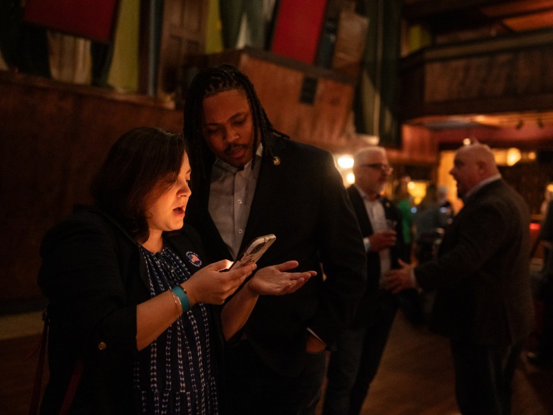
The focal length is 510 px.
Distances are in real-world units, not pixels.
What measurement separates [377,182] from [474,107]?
7014 millimetres

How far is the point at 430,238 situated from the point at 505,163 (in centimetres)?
668

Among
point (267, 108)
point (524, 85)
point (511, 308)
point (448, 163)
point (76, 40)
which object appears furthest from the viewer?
point (448, 163)

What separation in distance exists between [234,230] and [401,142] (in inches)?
385

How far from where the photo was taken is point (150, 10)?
21.3ft

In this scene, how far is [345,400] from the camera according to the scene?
8.48ft

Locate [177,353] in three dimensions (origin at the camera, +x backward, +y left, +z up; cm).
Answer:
(-126, 24, -36)

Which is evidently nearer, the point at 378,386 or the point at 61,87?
the point at 378,386

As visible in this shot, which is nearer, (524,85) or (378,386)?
(378,386)

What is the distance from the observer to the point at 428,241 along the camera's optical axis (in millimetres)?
5793

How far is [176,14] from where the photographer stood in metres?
6.84

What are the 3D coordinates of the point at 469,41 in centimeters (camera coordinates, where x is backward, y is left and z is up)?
(-908, -346, 298)

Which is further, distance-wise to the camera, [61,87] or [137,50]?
[137,50]

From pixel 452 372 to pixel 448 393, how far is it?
53cm

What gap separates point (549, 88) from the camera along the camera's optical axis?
27.3 feet

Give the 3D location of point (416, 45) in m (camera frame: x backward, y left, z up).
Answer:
(-11.62, -3.21, 3.72)

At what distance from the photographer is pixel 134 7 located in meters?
6.48

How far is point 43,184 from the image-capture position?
520cm

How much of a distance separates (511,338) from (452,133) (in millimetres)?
10118

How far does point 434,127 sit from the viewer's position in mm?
11750

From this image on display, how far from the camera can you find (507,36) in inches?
343

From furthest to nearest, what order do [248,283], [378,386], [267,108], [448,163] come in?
[448,163]
[267,108]
[378,386]
[248,283]

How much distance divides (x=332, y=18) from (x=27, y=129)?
6267 mm
